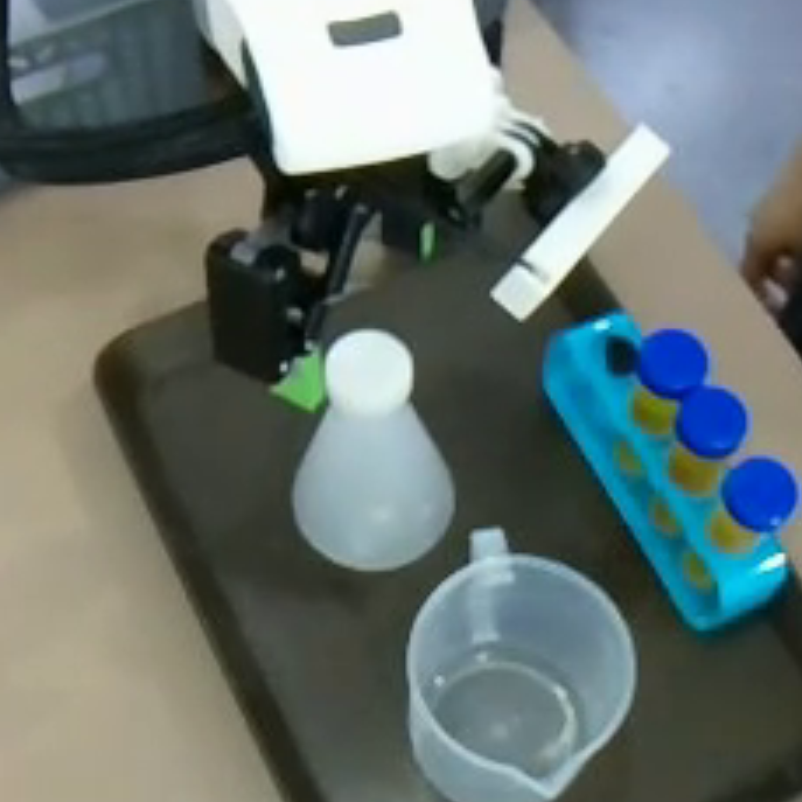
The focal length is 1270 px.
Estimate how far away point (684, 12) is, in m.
2.095
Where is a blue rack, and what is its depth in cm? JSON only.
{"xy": [719, 586], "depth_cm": 61.0}
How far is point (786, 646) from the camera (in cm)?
65.6
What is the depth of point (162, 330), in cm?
69.1
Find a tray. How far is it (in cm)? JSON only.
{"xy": [747, 716], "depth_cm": 64.1}
